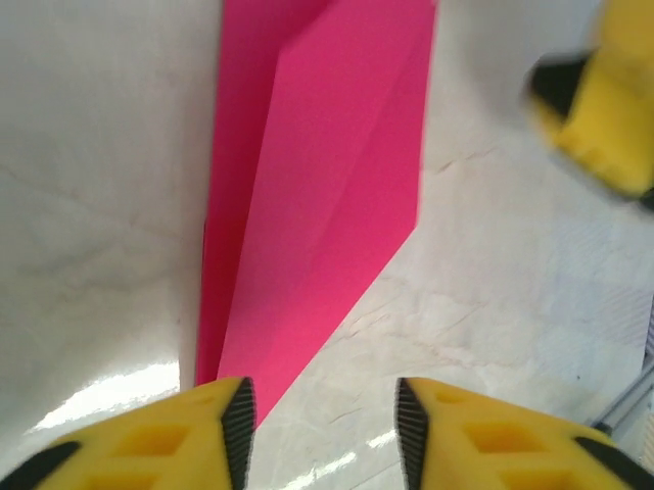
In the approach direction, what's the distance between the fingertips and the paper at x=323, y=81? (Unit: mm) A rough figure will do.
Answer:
79 mm
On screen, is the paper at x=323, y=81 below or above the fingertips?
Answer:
above
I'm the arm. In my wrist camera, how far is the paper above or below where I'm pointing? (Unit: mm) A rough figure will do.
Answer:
up by 63 mm
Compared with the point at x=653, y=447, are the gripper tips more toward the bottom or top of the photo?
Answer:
top
